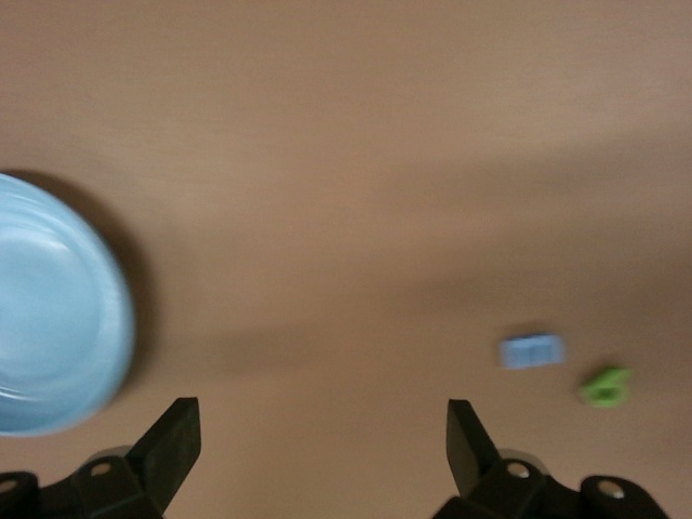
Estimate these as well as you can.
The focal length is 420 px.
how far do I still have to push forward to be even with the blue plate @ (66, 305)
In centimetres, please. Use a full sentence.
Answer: The gripper's remaining advance to be level with the blue plate is 15.3 centimeters.
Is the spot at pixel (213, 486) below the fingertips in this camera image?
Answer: Yes.
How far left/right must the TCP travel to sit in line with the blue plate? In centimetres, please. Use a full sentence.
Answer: The arm's lateral step to align the jaws with the blue plate is 20.5 centimeters to the left.
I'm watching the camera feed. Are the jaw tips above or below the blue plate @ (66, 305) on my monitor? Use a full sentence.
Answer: The jaw tips appear below the blue plate @ (66, 305) in the picture.
